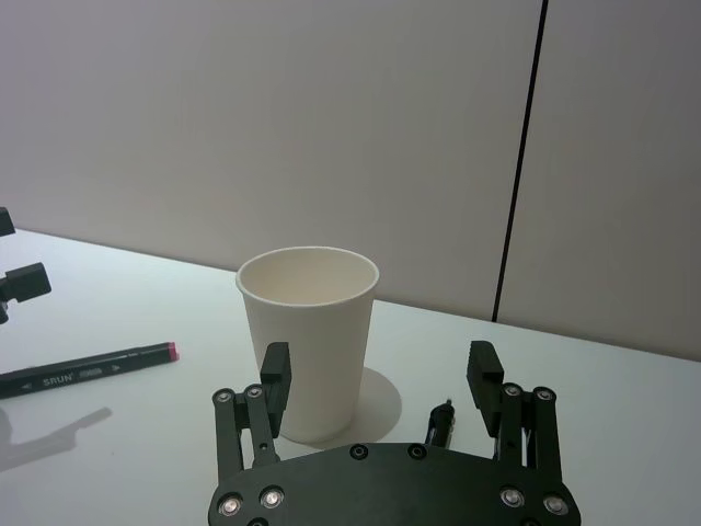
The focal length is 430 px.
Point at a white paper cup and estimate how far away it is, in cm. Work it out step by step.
Position in the image: (308, 295)
Endpoints: (299, 246), (346, 425)
Span in pixels = sqrt((346 - 299)**2 + (425 - 246)**2) = 185 px
Physical span ~ 12.8 cm
Distance from the camera = focal length * physical span / span in pixels = 430 * 12.8 / 185 = 29.8 cm
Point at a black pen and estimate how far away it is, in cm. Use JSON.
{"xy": [73, 372], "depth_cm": 33.2}
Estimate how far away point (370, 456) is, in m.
0.114
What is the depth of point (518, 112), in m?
0.360
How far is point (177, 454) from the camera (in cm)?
27.7
